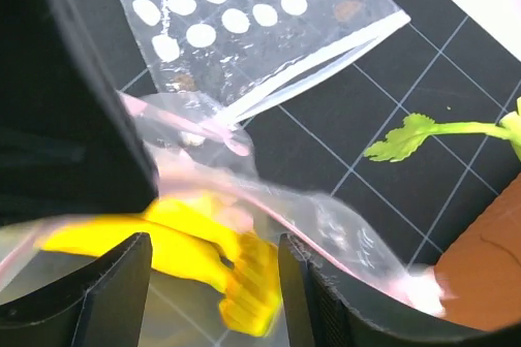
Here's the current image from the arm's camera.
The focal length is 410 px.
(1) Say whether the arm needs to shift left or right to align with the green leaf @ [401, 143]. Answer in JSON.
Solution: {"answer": "right"}
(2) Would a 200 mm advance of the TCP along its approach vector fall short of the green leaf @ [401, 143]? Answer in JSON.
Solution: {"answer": false}
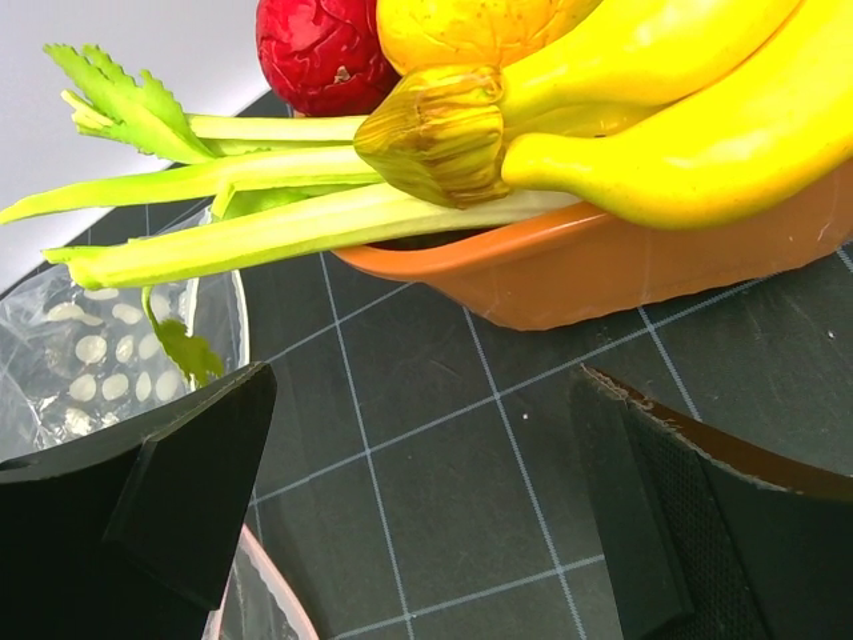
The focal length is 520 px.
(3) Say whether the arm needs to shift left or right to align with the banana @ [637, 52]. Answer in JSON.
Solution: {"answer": "right"}
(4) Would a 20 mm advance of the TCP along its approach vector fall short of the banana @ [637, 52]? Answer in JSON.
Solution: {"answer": true}
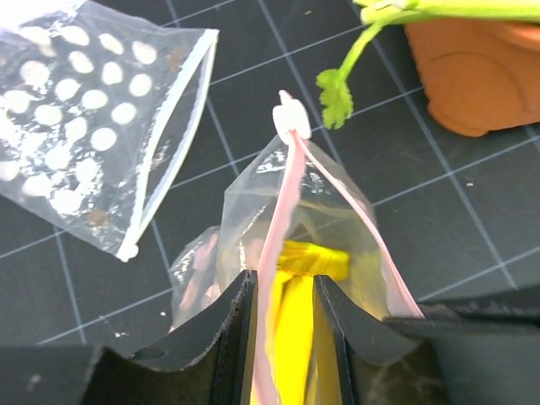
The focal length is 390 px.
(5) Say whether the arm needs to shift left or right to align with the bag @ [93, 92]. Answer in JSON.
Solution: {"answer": "left"}
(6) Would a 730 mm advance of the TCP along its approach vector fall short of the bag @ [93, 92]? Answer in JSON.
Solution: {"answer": false}
